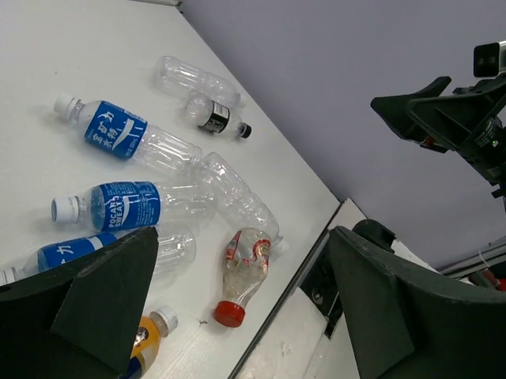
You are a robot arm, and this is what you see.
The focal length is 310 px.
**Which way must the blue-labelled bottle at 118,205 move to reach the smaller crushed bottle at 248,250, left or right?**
Right.

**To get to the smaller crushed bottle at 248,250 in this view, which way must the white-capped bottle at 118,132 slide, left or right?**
Right.

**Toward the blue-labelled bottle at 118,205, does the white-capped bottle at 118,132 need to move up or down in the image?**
Down.

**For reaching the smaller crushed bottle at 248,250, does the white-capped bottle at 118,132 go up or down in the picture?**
Down.

